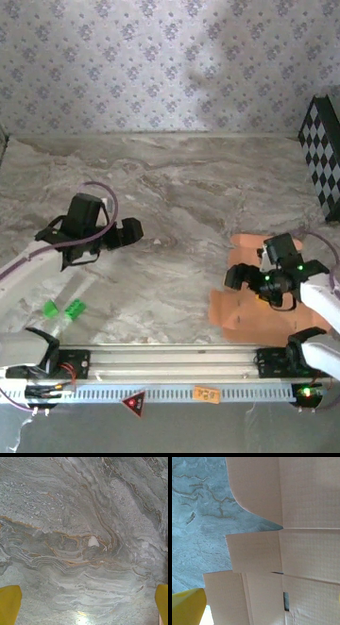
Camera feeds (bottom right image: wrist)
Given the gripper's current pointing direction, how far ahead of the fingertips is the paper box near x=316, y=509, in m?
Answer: 0.020 metres
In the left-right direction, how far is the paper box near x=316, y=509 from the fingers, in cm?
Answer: right 2.9 centimetres
